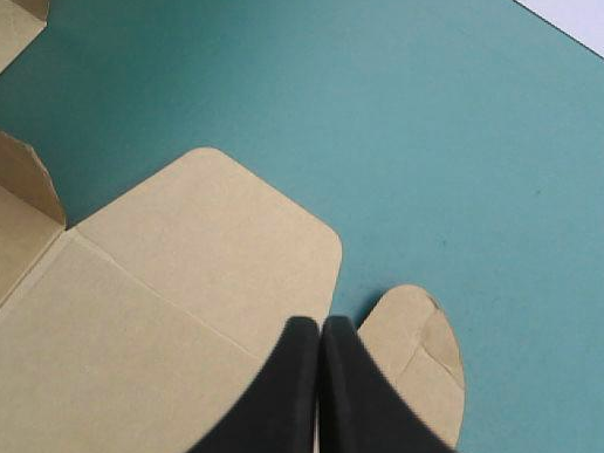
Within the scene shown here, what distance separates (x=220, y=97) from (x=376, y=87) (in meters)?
0.11

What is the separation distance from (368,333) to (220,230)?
11.9 centimetres

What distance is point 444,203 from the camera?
1.365 ft

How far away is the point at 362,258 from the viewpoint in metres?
0.40

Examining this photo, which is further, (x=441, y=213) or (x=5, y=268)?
(x=441, y=213)

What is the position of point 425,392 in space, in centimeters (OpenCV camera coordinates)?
(8.2, 11.0, 38.7)

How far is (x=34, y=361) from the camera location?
0.35 meters

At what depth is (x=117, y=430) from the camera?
0.35m

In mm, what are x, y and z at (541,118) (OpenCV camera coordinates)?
(186, -84, 445)

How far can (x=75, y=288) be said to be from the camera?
35.7 cm

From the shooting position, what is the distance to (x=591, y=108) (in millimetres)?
456

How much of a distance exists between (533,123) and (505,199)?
0.07 m

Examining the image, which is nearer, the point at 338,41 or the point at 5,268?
the point at 5,268

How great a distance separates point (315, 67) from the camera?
41.5 cm

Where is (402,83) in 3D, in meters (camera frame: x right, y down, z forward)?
(0.075, -0.107, 0.427)

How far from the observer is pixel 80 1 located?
39.1cm

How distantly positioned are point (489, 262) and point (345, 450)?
0.36 m

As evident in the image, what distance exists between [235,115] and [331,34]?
97 mm

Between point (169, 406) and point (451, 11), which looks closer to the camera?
point (169, 406)

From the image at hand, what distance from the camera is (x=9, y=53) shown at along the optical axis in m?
0.38

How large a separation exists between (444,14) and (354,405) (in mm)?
420
